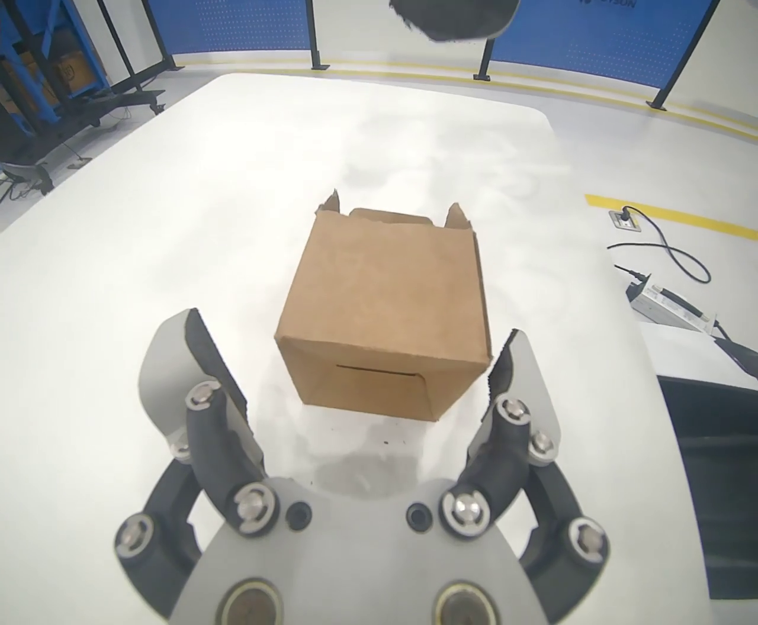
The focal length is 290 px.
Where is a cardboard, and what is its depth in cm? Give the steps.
Location: (382, 328)
Endpoints: (288, 296), (486, 316)
Apparent span = √((486 - 288)² + (316 - 296)²) = 199 px
Real span ≈ 7.9 cm
Distance = focal length · real span / apparent span = 290 · 7.9 / 199 = 11.5 cm
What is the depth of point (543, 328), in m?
0.209
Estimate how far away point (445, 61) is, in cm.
224.5
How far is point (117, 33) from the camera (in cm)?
200.5
